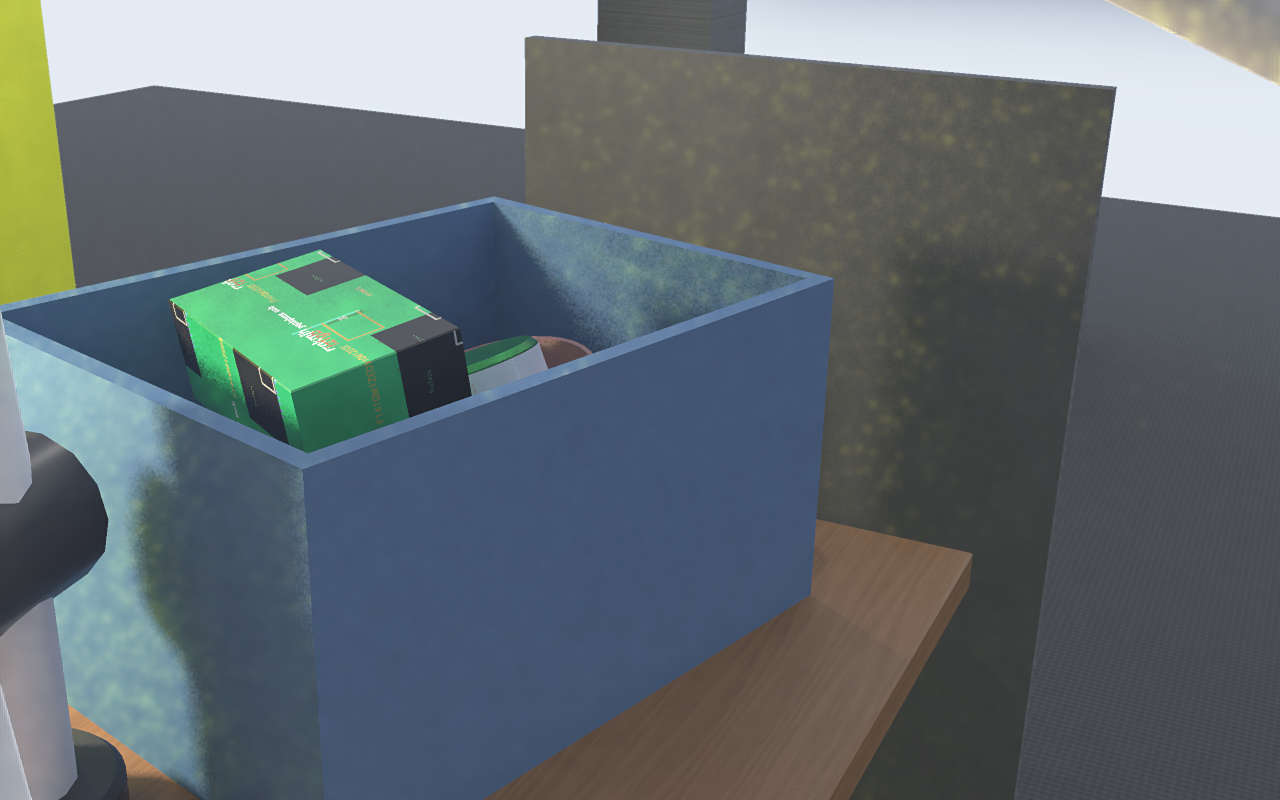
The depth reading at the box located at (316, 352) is 0.750 m.
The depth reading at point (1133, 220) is 4.790 m.
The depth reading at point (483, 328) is 1.082 m.
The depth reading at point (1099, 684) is 2.123 m.
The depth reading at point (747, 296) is 0.925 m.
